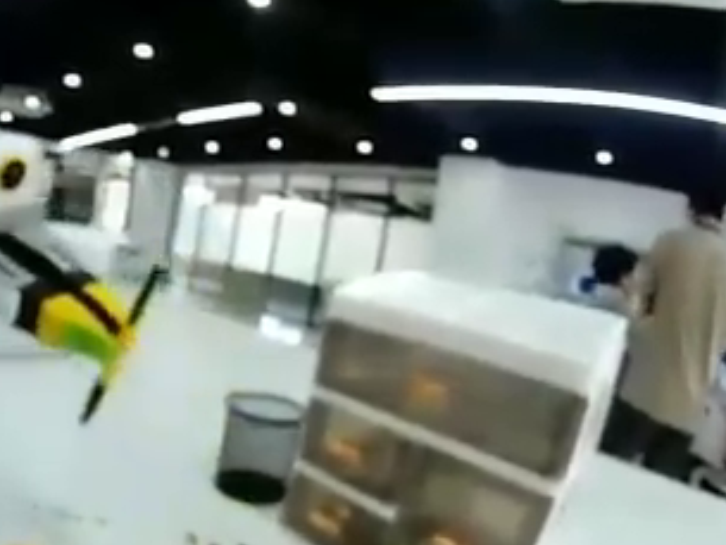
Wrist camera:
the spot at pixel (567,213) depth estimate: 4.85 m
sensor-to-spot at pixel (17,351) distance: 0.70 m
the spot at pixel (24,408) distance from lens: 0.51 m
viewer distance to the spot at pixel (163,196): 4.71 m
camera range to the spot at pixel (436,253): 5.27 m
